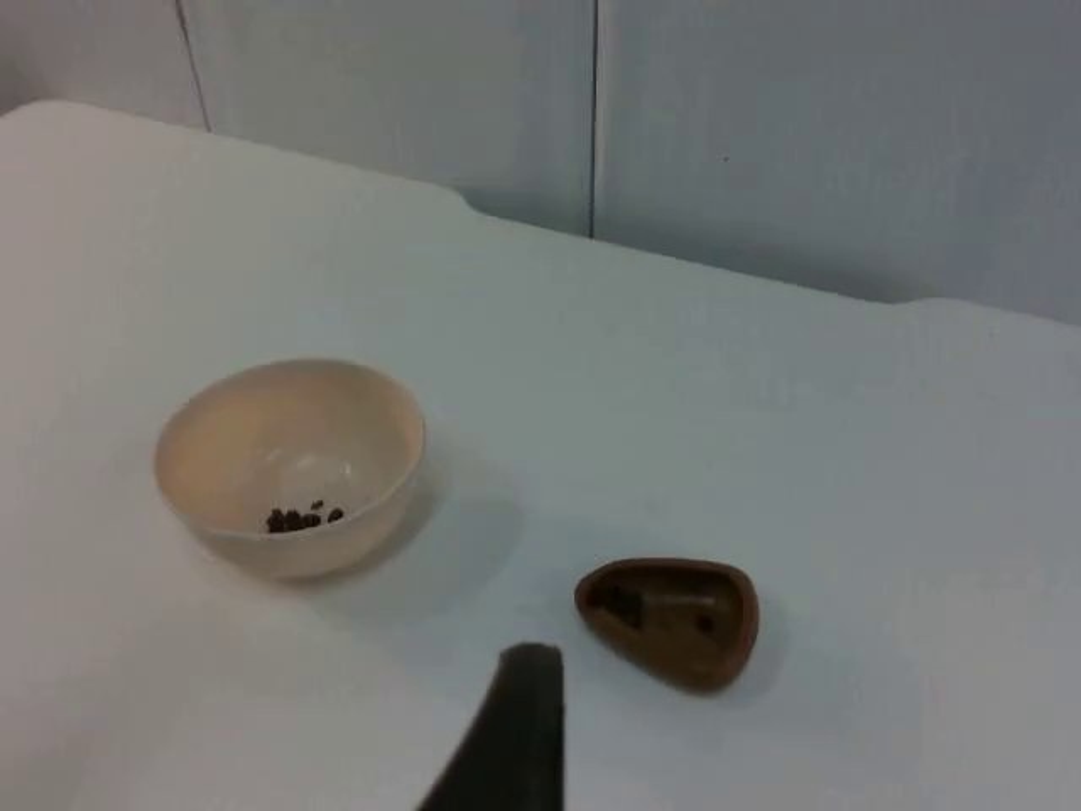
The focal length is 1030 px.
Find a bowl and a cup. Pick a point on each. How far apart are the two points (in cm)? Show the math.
Bowl: at (289, 441), depth: about 62.4 cm
Cup: at (673, 622), depth: about 53.9 cm
Gap across the image: about 24.0 cm
Depth gap = 62.4 - 53.9 = 8.5 cm
Distance = sqrt(gap across the image^2 + depth gap^2) = sqrt(24.0^2 + 8.5^2) = 25.5 cm
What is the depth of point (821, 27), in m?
0.69
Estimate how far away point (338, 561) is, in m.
0.54
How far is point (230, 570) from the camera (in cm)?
57.7
